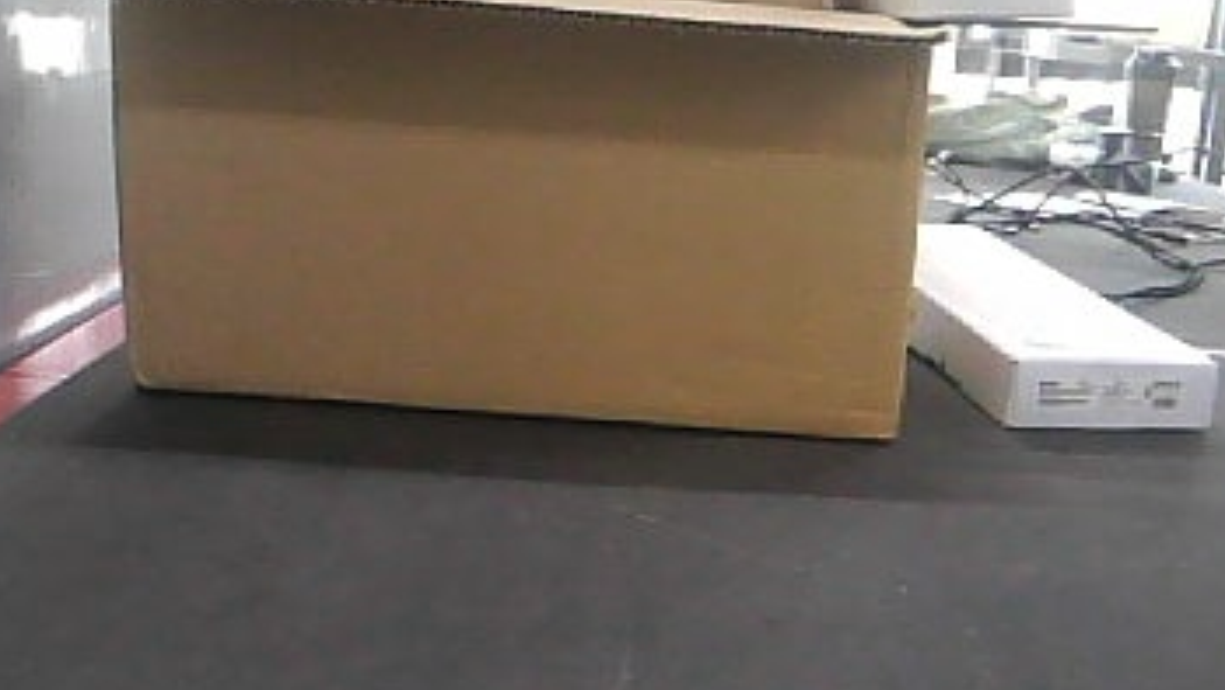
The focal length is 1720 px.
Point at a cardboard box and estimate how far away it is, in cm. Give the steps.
Location: (505, 211)
Edges: (116, 170), (915, 230)
Size in the image = √((915 − 116)² + (230 − 170)²) = 801 px
Actual size ≈ 43.7 cm
Distance = focal length × actual size ÷ size in the image = 1720 × 43.7 ÷ 801 = 93.8 cm
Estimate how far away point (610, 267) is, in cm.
96.9
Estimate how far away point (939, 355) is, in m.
1.200
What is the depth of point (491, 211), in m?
0.956
